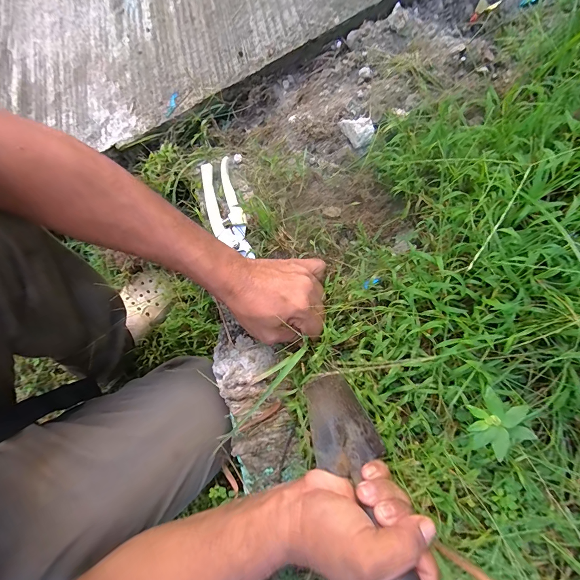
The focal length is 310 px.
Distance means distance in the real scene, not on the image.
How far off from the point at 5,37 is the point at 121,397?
32.25 inches

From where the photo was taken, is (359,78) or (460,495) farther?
(359,78)

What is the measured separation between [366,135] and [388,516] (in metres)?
0.398

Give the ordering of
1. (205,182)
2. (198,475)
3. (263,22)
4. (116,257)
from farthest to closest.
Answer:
(116,257) > (263,22) > (205,182) > (198,475)

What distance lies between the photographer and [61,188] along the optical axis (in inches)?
9.59

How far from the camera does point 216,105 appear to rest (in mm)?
473

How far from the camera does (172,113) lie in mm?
476

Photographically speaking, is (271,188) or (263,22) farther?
(263,22)

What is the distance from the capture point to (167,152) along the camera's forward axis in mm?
477

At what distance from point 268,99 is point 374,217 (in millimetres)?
257

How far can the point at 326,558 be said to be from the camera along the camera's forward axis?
0.214m

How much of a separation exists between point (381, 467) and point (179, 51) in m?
0.641

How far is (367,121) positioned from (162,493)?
1.642 feet

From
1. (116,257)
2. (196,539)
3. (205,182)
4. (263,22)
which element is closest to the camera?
(196,539)

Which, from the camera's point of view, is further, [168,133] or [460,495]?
[168,133]

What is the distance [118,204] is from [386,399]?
1.024ft

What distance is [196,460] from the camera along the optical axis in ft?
1.197

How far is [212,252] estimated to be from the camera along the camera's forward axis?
293mm

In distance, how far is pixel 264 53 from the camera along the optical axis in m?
0.452

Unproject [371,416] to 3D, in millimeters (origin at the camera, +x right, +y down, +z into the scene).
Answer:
(87, 134, 331)

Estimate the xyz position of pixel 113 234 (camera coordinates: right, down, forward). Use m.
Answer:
(-0.154, -0.048, 0.272)

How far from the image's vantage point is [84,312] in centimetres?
43.0

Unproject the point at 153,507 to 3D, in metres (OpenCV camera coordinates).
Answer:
(-0.148, 0.236, 0.338)
